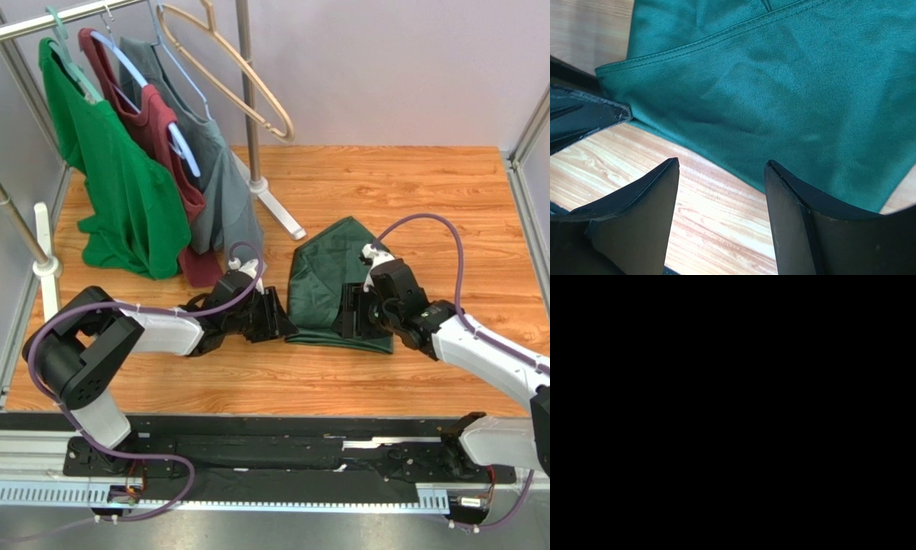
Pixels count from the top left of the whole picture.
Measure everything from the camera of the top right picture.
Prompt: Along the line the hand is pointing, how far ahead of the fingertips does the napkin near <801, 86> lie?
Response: about 5.2cm

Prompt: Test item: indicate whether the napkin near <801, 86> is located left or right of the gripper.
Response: right

